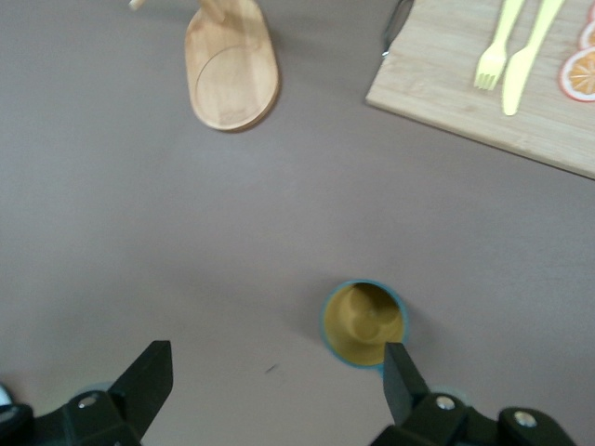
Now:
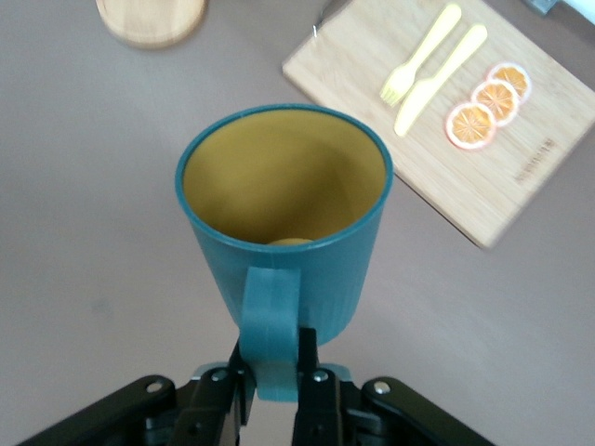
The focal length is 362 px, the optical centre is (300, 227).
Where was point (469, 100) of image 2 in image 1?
[579, 49]
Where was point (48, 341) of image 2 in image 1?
[237, 412]
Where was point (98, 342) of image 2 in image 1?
[279, 404]
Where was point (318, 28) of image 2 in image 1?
[387, 49]
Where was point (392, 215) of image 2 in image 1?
[533, 198]
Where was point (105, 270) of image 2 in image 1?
[266, 335]
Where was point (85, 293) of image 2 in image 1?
[255, 360]
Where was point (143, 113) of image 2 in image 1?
[256, 185]
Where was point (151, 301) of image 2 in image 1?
[315, 354]
